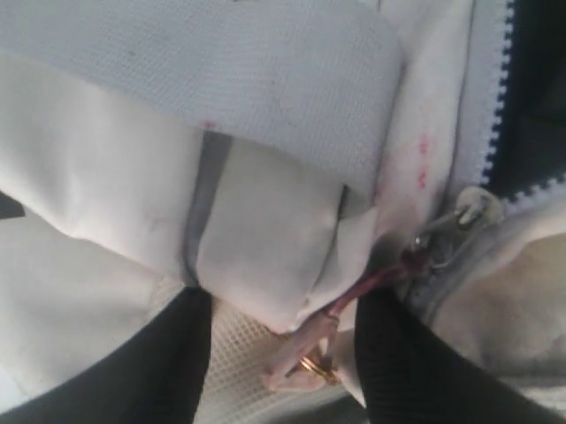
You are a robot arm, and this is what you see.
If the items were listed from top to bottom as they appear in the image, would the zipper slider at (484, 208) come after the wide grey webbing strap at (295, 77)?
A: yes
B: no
A
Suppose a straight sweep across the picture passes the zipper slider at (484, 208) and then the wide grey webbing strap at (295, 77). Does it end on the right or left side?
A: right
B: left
B
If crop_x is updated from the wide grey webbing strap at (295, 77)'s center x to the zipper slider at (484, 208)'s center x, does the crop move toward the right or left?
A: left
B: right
B
